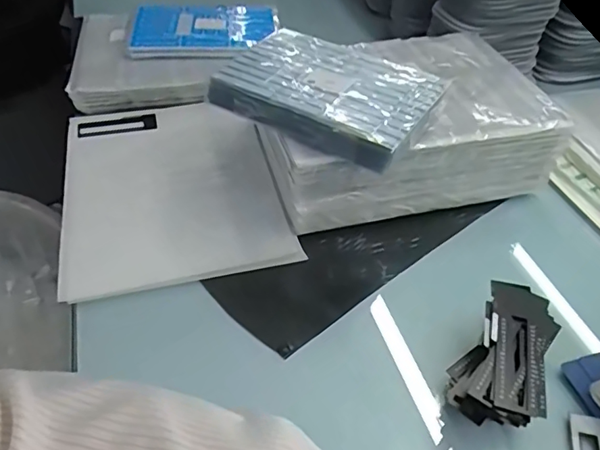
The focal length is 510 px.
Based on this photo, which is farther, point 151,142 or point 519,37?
point 519,37

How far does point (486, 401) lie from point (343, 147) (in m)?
0.212

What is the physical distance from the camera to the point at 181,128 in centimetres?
54.9

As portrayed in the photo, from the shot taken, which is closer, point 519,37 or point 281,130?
point 281,130

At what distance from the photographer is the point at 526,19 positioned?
2.002 feet

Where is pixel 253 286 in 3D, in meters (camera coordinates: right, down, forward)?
(-0.043, 0.056, 0.468)

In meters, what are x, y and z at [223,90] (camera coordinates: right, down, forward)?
(-0.065, -0.114, 0.435)

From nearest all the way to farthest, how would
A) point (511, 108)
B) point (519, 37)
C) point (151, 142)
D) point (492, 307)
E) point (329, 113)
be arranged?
point (492, 307), point (329, 113), point (511, 108), point (151, 142), point (519, 37)

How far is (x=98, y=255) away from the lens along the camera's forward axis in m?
0.454

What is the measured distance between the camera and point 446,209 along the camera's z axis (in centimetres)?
50.6

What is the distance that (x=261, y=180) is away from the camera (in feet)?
1.716

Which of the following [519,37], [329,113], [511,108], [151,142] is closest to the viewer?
[329,113]

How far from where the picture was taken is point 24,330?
0.602 metres

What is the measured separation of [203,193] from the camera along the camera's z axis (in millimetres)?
506

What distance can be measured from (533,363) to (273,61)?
1.076 ft

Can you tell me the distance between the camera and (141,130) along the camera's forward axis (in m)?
0.570

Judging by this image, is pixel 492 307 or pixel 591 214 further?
pixel 591 214

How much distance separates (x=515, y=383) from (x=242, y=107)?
30.3cm

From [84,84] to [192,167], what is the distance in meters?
0.182

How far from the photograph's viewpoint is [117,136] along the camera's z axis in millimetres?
571

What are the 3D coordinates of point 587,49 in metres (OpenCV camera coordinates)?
(0.371, -0.226, 0.657)

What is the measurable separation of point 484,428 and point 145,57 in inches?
21.79

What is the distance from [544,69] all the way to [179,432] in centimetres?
64.5
